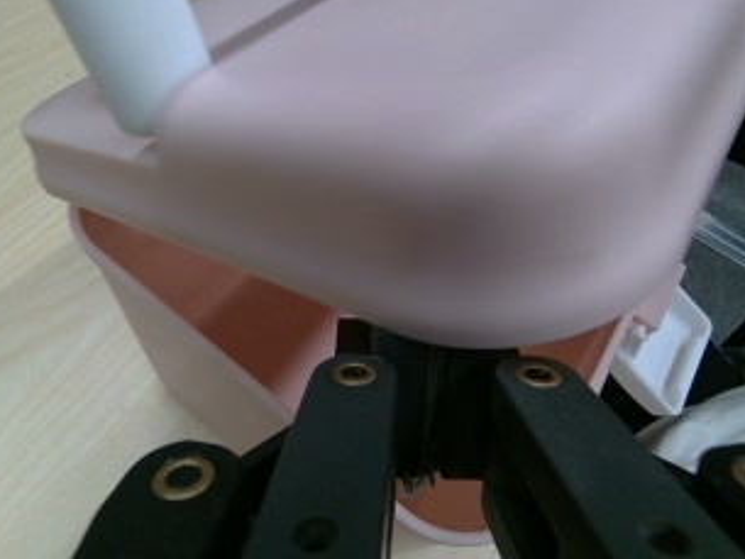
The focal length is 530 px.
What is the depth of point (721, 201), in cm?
140.1
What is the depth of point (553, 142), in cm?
7.3
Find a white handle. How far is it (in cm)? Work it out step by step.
Position in the image: (123, 10)
Endpoints: (84, 59), (187, 3)
Span in pixels = √((187 - 84)² + (59 - 3)²) = 117 px
Physical span ≈ 1.9 cm
Depth = focal length × physical span / span in pixels = 530 × 1.9 / 117 = 8.6 cm
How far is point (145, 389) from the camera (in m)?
0.253
